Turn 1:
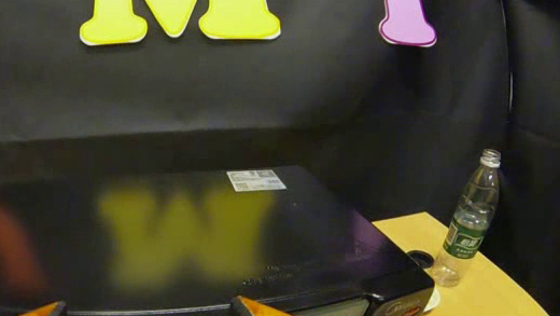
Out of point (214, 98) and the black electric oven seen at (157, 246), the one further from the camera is point (214, 98).
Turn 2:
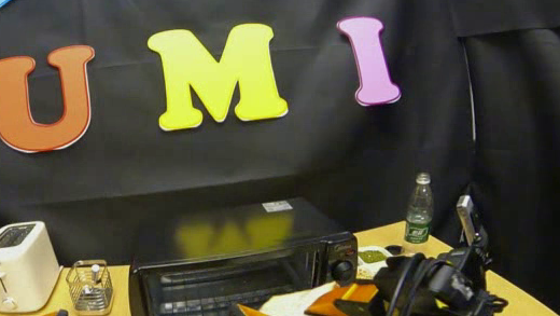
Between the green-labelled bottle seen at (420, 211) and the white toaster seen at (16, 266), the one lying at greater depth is the green-labelled bottle.
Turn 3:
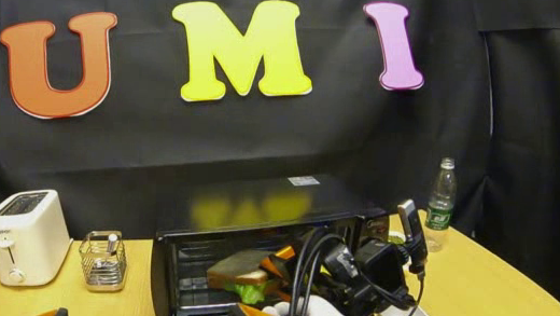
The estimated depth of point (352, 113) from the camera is 927 millimeters.
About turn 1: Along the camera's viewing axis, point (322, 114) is 622 millimeters out.
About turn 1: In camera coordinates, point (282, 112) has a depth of 592 millimeters.
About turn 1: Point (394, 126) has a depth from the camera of 699 millimeters.
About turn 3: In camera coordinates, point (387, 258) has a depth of 336 millimeters.
